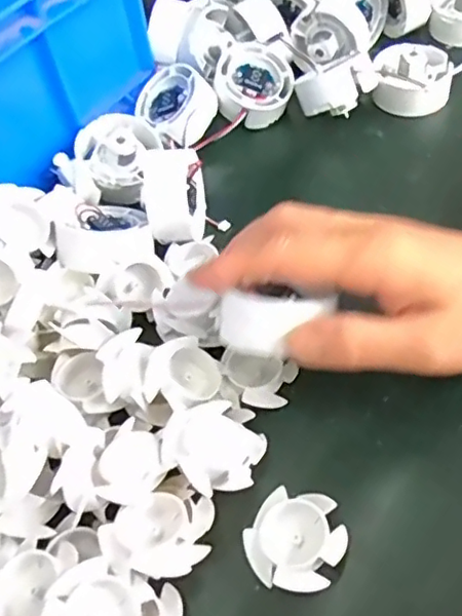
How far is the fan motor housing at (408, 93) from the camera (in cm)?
43.6
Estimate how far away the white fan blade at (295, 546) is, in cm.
25.7
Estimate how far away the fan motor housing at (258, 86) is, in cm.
44.3
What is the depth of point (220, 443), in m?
0.258
